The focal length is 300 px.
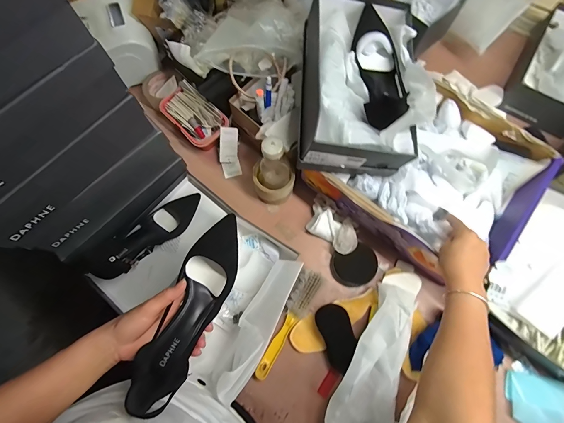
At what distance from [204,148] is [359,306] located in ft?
1.621

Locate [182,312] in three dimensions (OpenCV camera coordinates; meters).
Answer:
(-0.142, 0.144, 0.431)

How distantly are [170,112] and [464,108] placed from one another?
2.167 ft

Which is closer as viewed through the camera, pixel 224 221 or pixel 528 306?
pixel 224 221

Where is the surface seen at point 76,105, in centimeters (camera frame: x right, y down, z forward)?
(-27.3, -14.2, 40.3)

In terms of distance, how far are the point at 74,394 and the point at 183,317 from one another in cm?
14.7

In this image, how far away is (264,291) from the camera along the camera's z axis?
1.843 feet

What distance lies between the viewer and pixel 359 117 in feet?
1.638

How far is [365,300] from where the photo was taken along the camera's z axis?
62.2 centimetres

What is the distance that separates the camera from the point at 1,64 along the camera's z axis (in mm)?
313

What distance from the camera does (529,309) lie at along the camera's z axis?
604mm

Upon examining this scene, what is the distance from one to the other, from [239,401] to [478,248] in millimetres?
501

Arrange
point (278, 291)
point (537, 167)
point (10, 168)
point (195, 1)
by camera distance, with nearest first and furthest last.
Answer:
point (10, 168)
point (278, 291)
point (537, 167)
point (195, 1)

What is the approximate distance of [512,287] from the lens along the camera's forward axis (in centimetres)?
62.7

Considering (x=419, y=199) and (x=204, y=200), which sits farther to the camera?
(x=204, y=200)

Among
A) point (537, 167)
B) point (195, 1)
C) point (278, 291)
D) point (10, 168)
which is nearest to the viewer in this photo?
point (10, 168)

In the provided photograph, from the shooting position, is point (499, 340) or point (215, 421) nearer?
point (215, 421)

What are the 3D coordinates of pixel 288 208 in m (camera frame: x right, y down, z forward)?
(0.015, -0.006, 0.694)

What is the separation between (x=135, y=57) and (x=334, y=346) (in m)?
0.797

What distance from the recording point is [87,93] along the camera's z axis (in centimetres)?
40.4

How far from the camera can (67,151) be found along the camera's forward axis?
43.5cm

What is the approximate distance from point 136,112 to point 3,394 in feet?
1.313

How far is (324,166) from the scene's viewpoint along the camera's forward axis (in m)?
0.547
